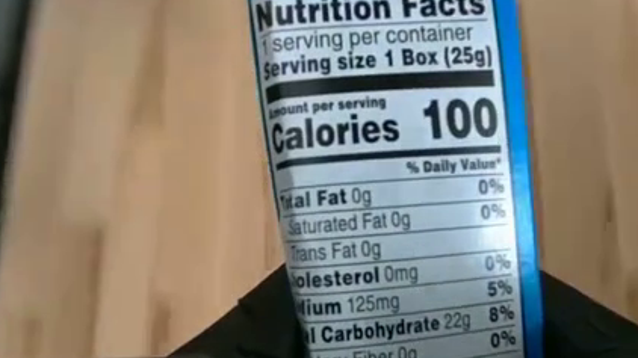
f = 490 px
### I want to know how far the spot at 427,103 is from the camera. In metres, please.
0.067 m

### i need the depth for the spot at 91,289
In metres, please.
0.369 m

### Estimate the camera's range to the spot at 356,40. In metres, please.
0.068 m

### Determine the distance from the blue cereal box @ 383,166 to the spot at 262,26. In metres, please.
0.026 m

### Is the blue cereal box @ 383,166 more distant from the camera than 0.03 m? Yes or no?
Yes

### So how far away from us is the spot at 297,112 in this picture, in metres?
0.068 m

